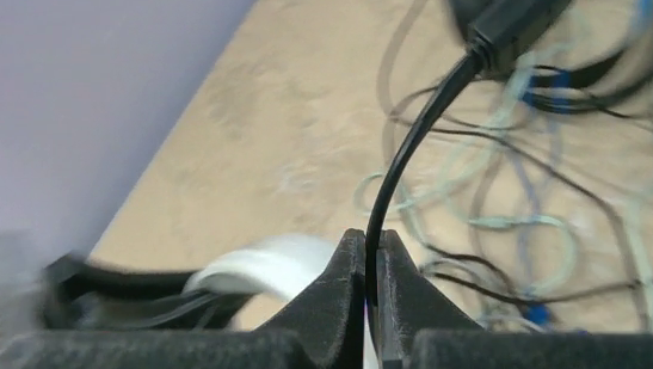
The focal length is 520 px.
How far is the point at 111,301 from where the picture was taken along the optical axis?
0.31 m

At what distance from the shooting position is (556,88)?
1.564ft

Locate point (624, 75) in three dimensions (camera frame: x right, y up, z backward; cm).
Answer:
(27.5, 10.0, -45.1)

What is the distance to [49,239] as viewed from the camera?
2.442ft

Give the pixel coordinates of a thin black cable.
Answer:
(405,147)

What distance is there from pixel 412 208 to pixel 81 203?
0.48m

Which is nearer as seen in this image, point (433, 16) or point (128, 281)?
point (128, 281)

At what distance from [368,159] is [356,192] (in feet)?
0.13

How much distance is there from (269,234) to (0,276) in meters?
0.38

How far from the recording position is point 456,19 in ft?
1.59

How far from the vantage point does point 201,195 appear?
0.68 meters

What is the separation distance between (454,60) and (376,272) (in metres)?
0.49

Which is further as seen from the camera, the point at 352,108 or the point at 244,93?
the point at 244,93

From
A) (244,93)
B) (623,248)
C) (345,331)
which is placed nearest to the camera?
(345,331)

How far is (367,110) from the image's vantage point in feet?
1.94

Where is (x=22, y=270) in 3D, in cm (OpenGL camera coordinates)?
(-13.7, -3.9, -24.7)

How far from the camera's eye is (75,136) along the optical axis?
0.70m

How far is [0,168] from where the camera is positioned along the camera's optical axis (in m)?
0.66
